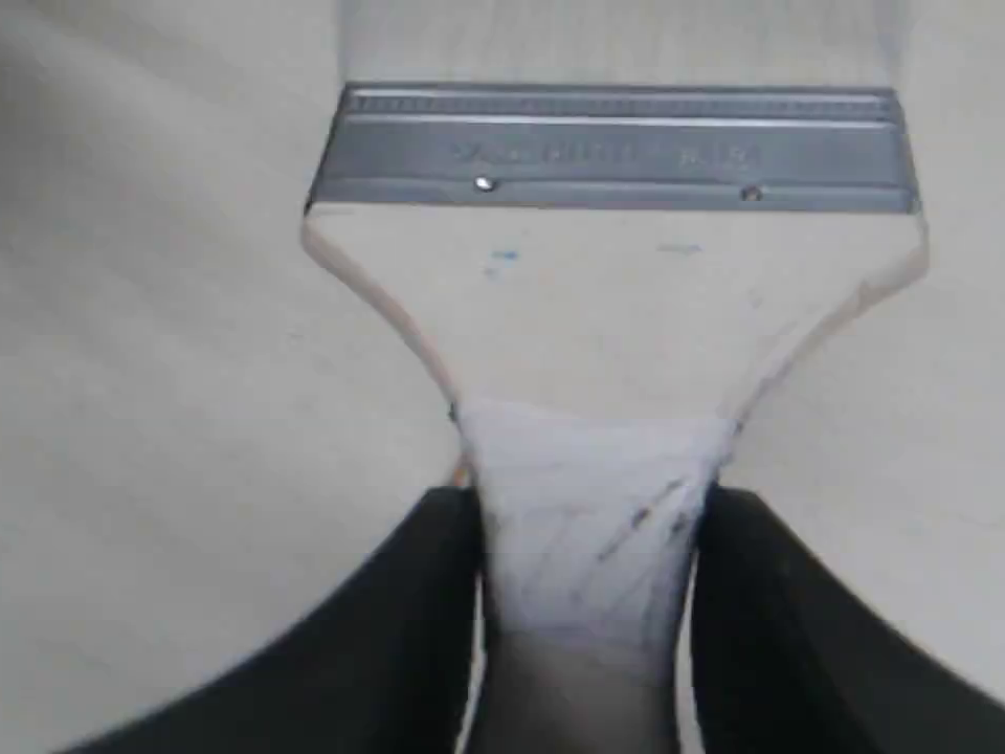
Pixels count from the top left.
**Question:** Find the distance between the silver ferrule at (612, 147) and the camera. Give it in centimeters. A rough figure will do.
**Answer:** 13 cm.

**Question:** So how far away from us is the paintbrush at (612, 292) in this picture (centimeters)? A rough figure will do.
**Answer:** 12 cm.

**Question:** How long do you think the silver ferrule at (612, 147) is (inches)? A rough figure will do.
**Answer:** 3 in.

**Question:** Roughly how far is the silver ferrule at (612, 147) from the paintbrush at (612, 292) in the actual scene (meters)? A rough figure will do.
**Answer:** 0.02 m.

